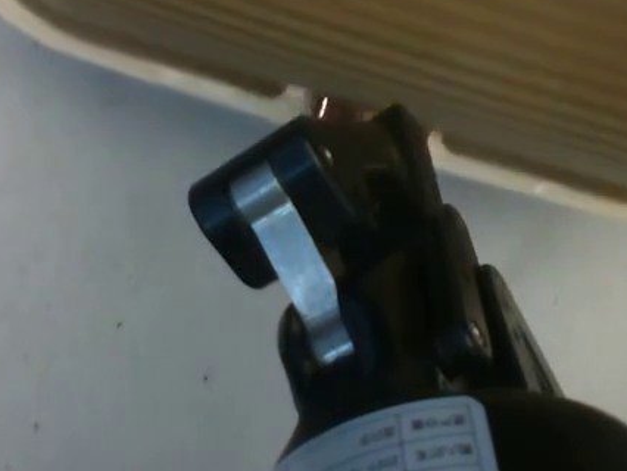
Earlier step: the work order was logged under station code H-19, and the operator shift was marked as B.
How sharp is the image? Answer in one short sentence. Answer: The image is soft and slightly blurry, so fine print is hard to read.
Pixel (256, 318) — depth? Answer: 49.3 cm
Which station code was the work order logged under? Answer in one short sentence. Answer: The work order was logged under station code H-19.
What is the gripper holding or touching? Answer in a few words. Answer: A shiny copper-coloured part
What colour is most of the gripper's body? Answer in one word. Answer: Black
